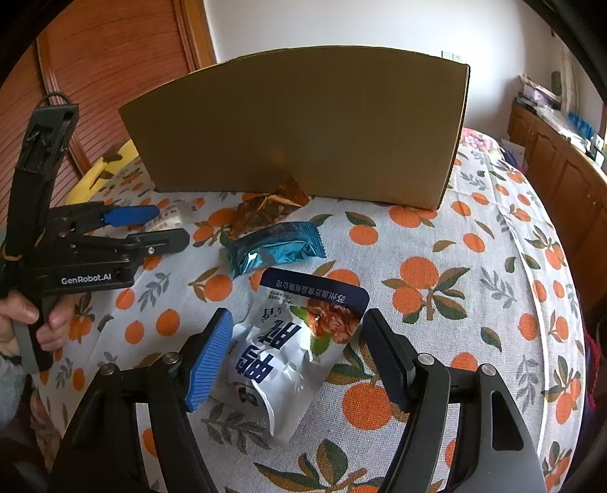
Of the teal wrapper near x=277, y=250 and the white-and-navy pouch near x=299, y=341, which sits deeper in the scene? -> the teal wrapper
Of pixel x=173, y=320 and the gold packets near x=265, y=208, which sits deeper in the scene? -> the gold packets near x=265, y=208
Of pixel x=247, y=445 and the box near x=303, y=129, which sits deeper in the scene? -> the box near x=303, y=129
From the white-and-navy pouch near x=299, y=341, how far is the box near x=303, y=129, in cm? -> about 13.4 cm
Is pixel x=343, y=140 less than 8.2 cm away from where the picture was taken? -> no
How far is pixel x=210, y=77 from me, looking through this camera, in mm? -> about 123 mm
